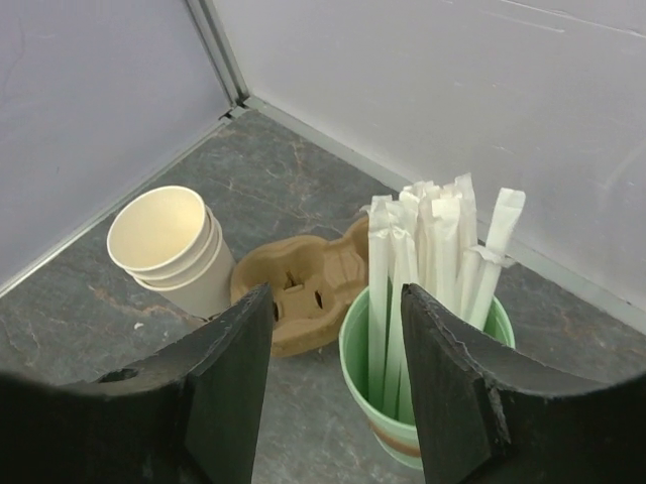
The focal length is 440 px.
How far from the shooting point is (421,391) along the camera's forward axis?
0.352 feet

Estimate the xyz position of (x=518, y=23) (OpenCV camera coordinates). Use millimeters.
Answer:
(142, -159, 310)

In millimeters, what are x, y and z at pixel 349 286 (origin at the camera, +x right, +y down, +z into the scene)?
(24, 40, 389)

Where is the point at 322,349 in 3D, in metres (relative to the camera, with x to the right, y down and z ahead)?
(0.000, 0.107, 0.435)

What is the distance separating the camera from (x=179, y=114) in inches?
27.39

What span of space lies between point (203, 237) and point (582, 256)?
1.179 feet

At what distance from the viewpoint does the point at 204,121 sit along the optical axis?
2.407 ft

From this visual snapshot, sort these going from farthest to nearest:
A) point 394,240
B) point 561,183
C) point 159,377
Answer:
point 561,183 → point 394,240 → point 159,377

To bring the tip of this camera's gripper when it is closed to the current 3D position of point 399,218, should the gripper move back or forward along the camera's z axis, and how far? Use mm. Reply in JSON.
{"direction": "forward", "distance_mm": 96}

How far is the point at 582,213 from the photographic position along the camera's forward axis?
38.3 centimetres

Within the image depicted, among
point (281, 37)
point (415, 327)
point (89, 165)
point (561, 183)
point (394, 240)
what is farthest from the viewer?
point (89, 165)

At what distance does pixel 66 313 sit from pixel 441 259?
0.471 m

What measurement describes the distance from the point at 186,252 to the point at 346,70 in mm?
284

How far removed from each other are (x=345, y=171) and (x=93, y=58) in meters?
0.357

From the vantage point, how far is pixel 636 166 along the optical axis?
316 mm

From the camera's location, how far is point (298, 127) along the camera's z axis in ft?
2.096

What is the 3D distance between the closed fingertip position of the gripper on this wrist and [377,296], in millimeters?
140

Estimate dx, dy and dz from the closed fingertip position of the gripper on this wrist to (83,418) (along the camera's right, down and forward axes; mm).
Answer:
(-29, 1, -104)

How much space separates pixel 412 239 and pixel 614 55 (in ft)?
0.614

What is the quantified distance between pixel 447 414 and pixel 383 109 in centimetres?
45.4

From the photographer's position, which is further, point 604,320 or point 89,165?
point 89,165

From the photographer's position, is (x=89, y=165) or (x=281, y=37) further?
(x=89, y=165)

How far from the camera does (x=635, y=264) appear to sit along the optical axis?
376mm

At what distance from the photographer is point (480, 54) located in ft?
1.152

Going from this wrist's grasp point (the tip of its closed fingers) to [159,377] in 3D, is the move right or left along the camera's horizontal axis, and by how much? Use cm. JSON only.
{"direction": "left", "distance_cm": 3.1}

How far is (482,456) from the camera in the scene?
6.2cm

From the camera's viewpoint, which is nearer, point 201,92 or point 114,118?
point 114,118
